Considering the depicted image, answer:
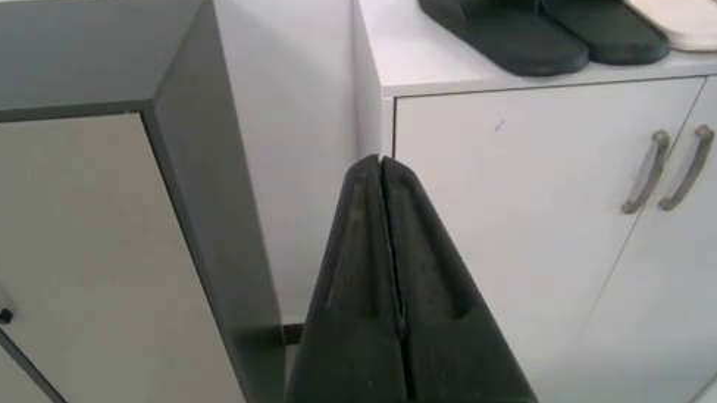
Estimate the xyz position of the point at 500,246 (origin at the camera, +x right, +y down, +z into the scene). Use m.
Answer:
(0.142, 0.045, 0.498)

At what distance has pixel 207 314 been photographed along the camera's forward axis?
0.521 meters

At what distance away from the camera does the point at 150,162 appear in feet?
1.261

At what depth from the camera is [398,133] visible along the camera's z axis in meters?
0.391

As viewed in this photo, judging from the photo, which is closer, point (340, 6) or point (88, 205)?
point (88, 205)

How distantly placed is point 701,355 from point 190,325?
695 millimetres

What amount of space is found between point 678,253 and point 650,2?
269 mm

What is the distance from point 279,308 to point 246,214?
355 millimetres

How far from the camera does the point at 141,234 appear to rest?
0.437m

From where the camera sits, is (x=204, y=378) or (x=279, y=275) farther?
(x=279, y=275)

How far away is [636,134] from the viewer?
0.420 meters

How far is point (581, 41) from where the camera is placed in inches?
15.24

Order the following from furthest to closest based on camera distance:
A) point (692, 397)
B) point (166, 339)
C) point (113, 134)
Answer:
point (692, 397)
point (166, 339)
point (113, 134)

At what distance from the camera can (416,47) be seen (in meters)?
0.416

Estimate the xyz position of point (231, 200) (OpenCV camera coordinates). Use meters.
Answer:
(-0.161, -0.001, 0.602)

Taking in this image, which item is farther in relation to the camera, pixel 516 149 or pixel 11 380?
pixel 11 380

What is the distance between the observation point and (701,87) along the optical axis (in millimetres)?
396

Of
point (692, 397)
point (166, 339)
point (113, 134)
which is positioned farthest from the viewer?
point (692, 397)

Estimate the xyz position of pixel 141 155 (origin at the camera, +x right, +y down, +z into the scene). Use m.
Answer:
(-0.174, -0.037, 0.380)

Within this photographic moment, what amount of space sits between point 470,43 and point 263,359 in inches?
22.68

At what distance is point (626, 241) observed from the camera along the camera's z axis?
1.691 feet

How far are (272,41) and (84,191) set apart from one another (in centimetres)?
32.6

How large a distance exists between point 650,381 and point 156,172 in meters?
0.762
